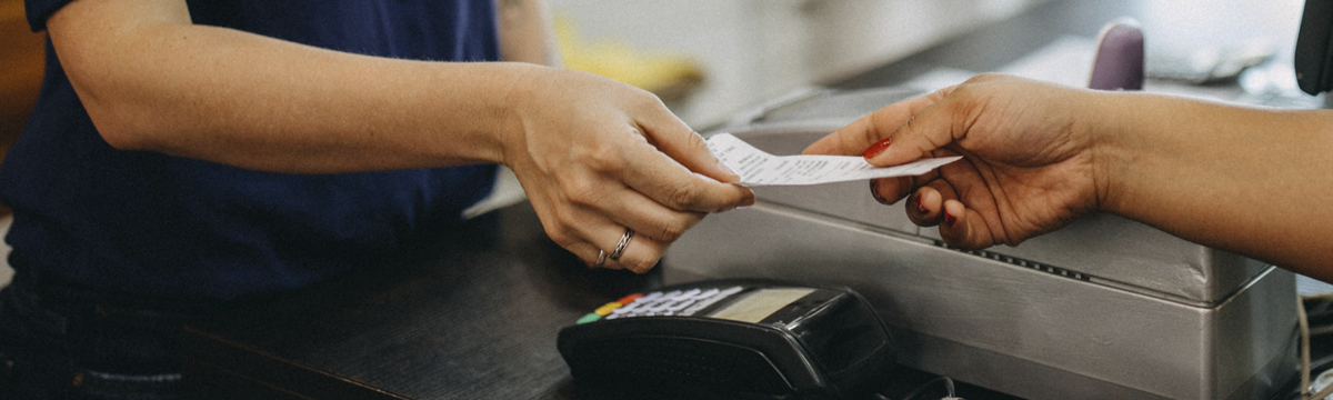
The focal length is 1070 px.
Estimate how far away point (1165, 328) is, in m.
0.542
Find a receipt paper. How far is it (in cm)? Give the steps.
Pixel: (804, 166)
Opposite edges: (713, 155), (961, 158)
Size in pixels = √((961 - 713)² + (158 - 155)²) = 248 px
True size ≈ 13.0 cm
Depth = focal length × true size / size in pixels = 1070 × 13.0 / 248 = 56.1 cm
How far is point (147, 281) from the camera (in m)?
0.738
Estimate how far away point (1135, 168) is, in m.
0.563
